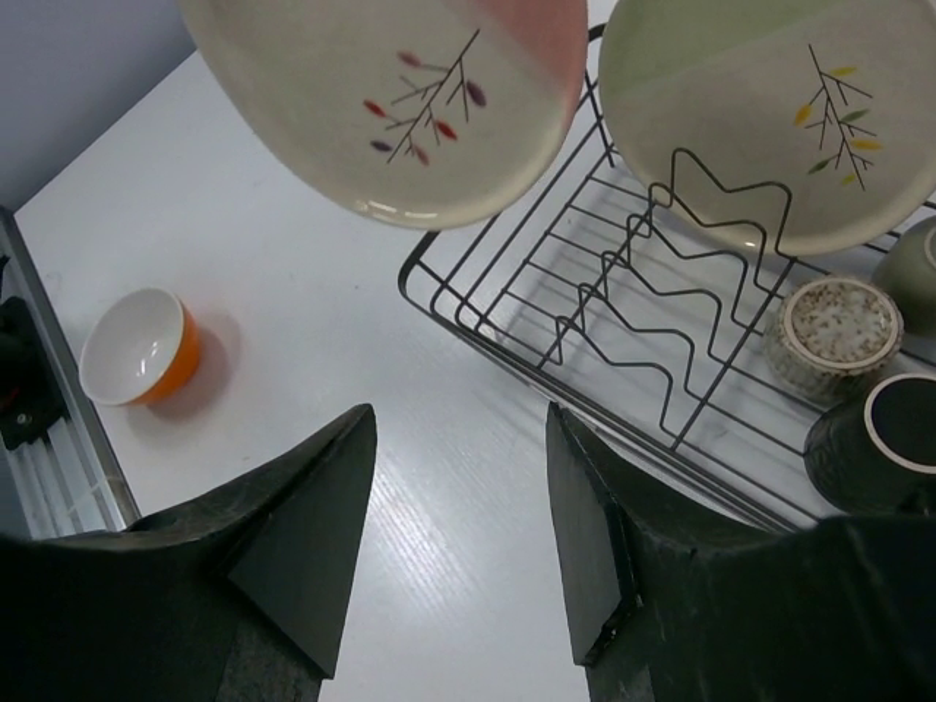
**Question:** For the plate at (420, 110) and the rack at (587, 288), which is closer to the gripper's fingertips?
**Answer:** the plate

**Question:** For moving the speckled cup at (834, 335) to the plate at (420, 110), state the direction in the image: up or down.
**Answer:** up

**Question:** If the rack at (587, 288) were picked up and set down at the speckled cup, which way would it have moved across the image: left or right?
**Answer:** right

